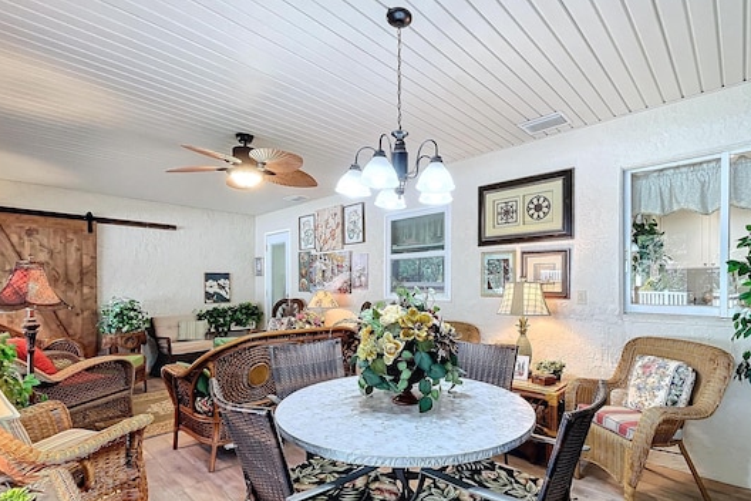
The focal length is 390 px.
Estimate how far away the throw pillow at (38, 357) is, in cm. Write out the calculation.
Edges: (8, 340), (57, 371)
Physical span ≈ 43.5 cm
Span in pixels = √((57 − 8)² + (371 − 340)²) = 58 px
Depth = focal length × physical span ÷ span in pixels = 390 × 43.5 ÷ 58 = 292.5 cm
